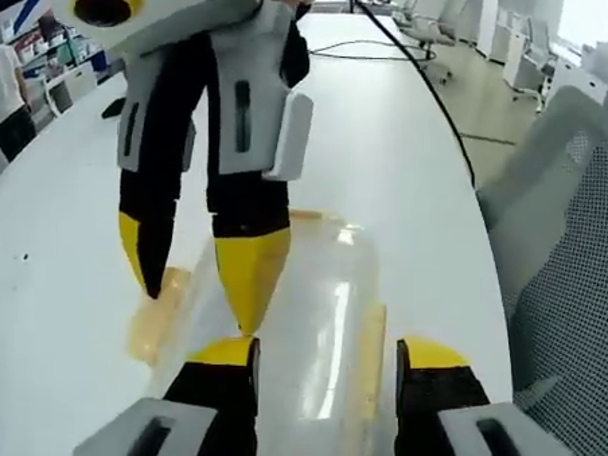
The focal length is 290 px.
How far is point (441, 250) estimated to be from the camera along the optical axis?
0.790 ft

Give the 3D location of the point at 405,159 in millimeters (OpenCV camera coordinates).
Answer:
(127, -85, 334)

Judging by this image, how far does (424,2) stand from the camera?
117.32 inches

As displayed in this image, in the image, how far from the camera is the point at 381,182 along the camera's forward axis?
308 millimetres

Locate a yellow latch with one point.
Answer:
(160,315)

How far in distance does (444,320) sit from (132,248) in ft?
0.717

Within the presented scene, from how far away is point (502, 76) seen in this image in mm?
2785

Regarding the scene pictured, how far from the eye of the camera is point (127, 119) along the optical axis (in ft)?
0.376

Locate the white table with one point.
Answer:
(36, 280)

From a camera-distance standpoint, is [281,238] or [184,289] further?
[184,289]

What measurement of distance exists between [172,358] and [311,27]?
1.246 metres

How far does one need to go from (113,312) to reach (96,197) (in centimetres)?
20.8

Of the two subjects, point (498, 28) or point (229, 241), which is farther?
point (498, 28)

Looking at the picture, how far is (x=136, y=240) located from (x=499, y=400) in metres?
0.256

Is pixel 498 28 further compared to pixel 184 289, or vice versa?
pixel 498 28

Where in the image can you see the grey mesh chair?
(604,322)

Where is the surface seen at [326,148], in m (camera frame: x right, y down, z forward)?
(0.028, -0.102, 0.357)

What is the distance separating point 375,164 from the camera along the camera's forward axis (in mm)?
328

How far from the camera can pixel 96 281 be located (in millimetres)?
240

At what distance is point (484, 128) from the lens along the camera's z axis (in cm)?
187.8
